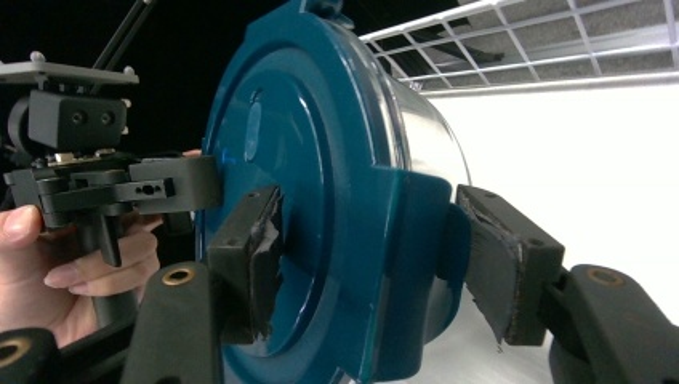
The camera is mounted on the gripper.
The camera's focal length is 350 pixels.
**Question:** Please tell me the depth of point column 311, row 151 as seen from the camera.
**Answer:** ~9.4 centimeters

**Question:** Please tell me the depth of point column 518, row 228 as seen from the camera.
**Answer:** ~7.2 centimeters

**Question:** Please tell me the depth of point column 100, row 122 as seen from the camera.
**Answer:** ~21.1 centimeters

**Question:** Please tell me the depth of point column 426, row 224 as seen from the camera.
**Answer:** ~7.6 centimeters

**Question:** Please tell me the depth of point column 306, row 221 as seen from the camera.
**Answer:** ~9.2 centimeters

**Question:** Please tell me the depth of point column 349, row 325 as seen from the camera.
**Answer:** ~8.0 centimeters

